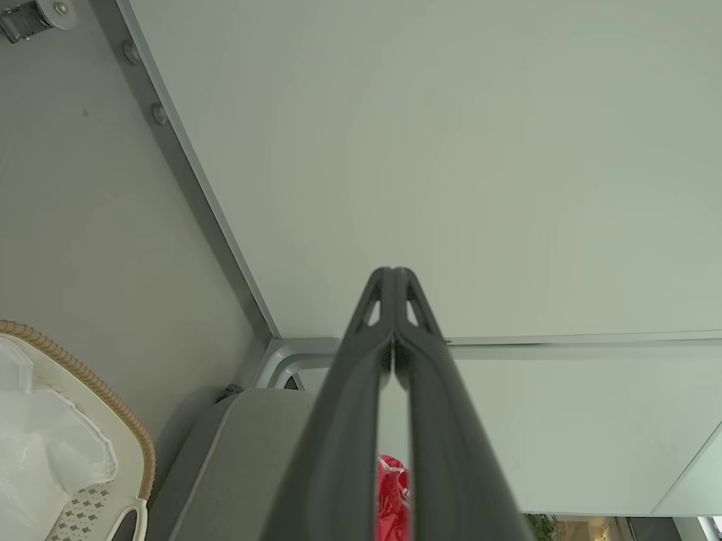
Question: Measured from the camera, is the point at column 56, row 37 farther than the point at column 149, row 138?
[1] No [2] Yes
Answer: [1]

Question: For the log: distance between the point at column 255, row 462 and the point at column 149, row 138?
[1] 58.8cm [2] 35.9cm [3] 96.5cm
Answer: [1]

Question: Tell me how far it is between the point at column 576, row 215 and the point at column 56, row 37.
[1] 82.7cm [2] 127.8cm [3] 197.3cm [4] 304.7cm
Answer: [1]

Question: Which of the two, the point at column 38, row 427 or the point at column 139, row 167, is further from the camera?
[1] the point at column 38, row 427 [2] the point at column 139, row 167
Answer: [2]

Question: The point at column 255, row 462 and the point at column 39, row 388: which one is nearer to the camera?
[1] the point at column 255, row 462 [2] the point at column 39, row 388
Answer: [2]

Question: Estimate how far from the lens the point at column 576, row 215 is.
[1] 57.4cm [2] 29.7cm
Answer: [1]

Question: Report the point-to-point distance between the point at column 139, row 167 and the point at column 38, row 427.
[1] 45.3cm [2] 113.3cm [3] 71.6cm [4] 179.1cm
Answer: [1]

